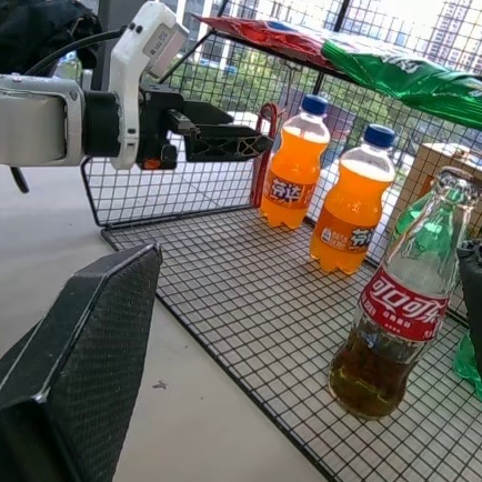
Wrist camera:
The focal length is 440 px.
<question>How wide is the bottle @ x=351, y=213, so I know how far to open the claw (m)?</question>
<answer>0.054 m.</answer>
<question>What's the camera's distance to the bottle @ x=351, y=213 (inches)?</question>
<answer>17.2 in.</answer>
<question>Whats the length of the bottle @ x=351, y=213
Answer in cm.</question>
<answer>15.7 cm.</answer>
